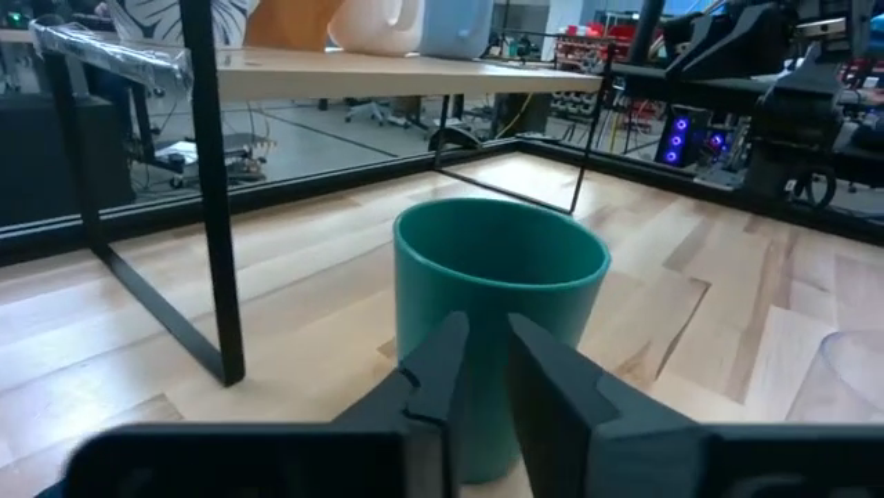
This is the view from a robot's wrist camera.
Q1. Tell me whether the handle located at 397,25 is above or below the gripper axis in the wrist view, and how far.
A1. up: 104 mm

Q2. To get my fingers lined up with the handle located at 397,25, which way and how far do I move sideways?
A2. left: 50 mm

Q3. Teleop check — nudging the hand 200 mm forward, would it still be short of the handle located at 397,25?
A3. yep

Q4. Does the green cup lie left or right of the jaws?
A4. right

